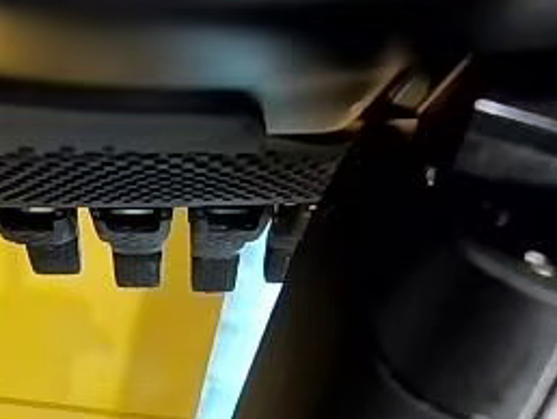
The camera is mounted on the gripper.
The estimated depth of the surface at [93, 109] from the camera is 6.5 cm.
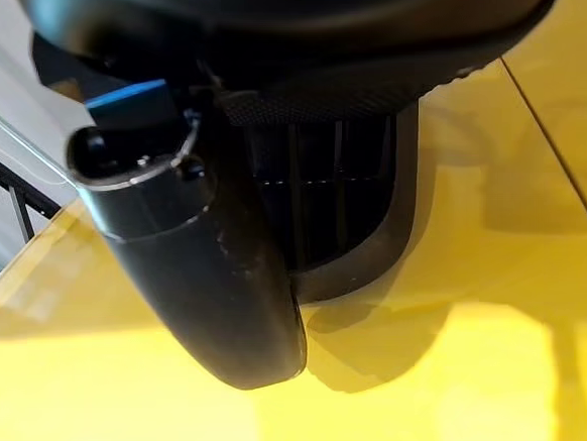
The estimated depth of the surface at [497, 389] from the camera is 10.3 cm.
